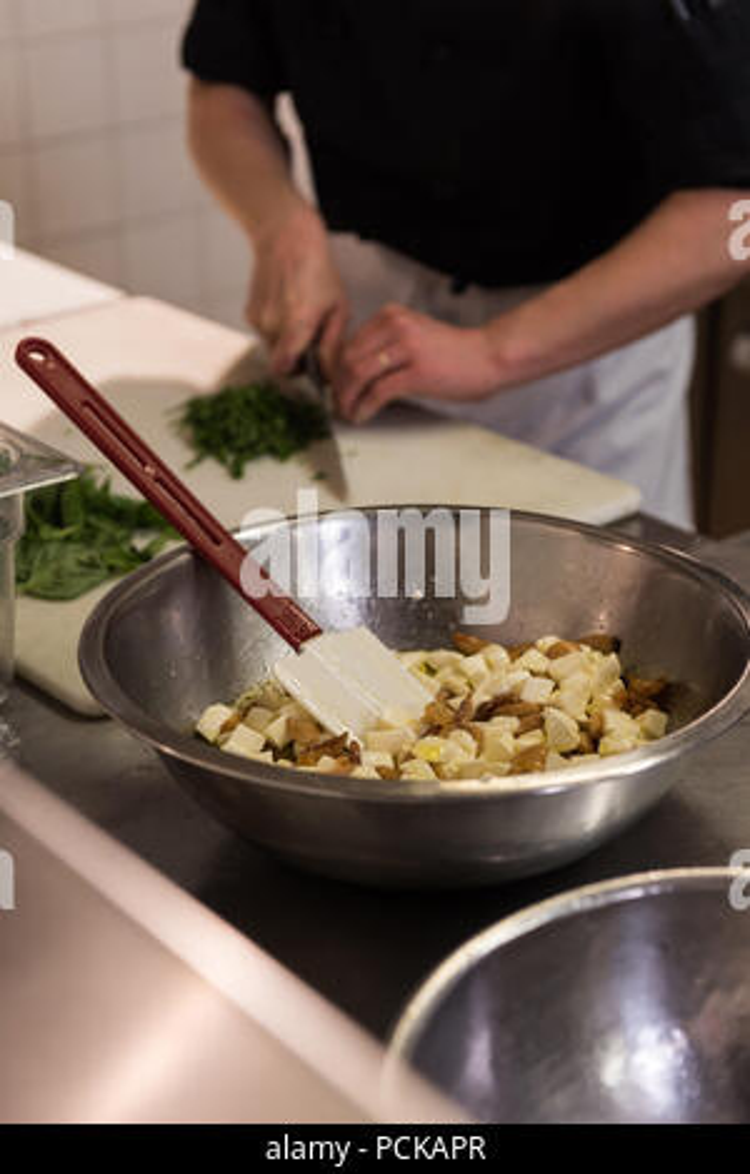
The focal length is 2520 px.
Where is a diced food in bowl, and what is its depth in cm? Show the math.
Location: (466, 718)
Endpoints: (206, 738), (666, 693)
Size in pixels = √((666 - 206)² + (738 - 693)²) = 462 px
Actual size ≈ 27.2 cm
Depth = focal length × actual size / size in pixels = 2520 × 27.2 / 462 = 148.4 cm
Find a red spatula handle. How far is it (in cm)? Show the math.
Location: (161, 488)
Endpoints: (23, 340), (306, 638)
Size in pixels = √((306 - 23)² + (638 - 340)²) = 411 px
Actual size ≈ 24.8 cm
Depth = focal length × actual size / size in pixels = 2520 × 24.8 / 411 = 152.1 cm
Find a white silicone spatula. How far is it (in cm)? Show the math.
Location: (316, 658)
Endpoints: (21, 343), (401, 713)
Size in pixels = √((401 - 21)² + (713 - 343)²) = 530 px
Actual size ≈ 31.7 cm
Depth = focal length × actual size / size in pixels = 2520 × 31.7 / 530 = 150.7 cm
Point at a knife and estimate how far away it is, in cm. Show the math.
Location: (326, 400)
Endpoints: (311, 343), (341, 500)
Size in pixels = √((341 - 311)² + (500 - 343)²) = 160 px
Actual size ≈ 13.7 cm
Depth = focal length × actual size / size in pixels = 2520 × 13.7 / 160 = 215.8 cm
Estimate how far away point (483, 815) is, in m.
1.32
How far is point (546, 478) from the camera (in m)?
2.00
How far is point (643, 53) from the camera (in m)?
1.99
